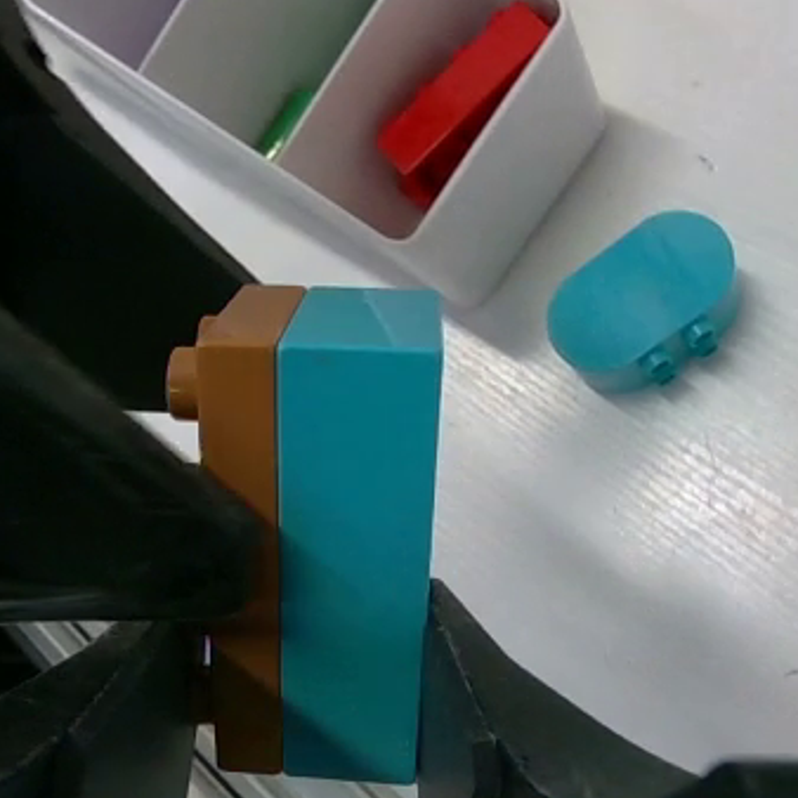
### To end up at the teal oval lego at (655, 301), should the white divided plastic tray at (208, 22) be nudged left or right?
Right.

### Is the measured width of the teal oval lego at (655, 301) below 41 millimeters? Return a boolean.
False

### In the picture, does the path from the white divided plastic tray at (208, 22) to the teal oval lego at (655, 301) go down or up?
Down.

